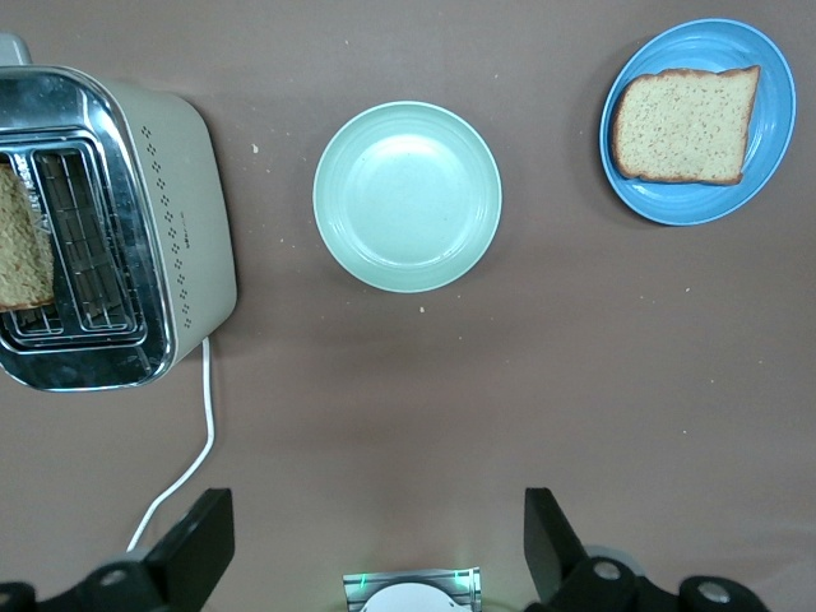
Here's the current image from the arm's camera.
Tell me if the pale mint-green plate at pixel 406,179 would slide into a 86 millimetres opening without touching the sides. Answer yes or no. no
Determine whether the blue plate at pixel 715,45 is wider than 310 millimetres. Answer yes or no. no
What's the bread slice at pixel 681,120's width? 138 millimetres
